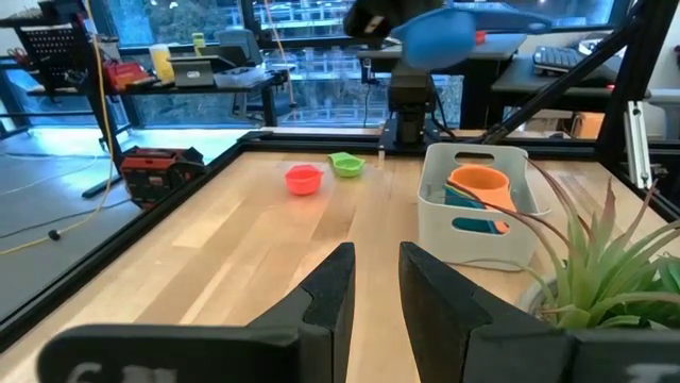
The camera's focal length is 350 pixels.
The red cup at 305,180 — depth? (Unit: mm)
I'd say 554 millimeters.
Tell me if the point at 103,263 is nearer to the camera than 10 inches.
No.
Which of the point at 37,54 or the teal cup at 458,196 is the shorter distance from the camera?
Looks like the teal cup at 458,196.
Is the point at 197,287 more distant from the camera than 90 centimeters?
No.
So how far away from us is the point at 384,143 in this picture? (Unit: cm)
The depth is 70.2 centimeters.
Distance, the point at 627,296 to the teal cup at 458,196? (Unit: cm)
Just about 27.4 centimeters.
